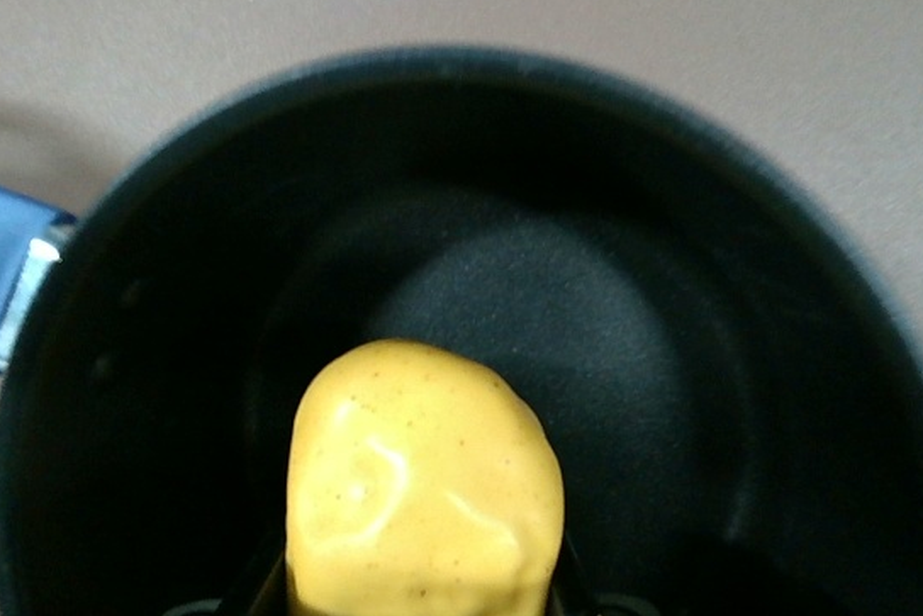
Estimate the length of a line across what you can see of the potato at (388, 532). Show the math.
True size ~ 5.5 cm
Edges: (287, 532), (562, 532)
Size in the image = 562 - 287 = 275 px
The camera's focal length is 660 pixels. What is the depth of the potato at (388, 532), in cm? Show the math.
Distance from the camera = focal length * true size / size in the image = 660 * 5.5 / 275 = 13.2 cm
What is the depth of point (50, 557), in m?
0.130
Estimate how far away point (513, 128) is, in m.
0.127
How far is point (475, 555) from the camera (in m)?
0.126
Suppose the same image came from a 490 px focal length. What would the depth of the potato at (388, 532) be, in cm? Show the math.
Distance from the camera = focal length * true size / size in the image = 490 * 5.5 / 275 = 9.8 cm
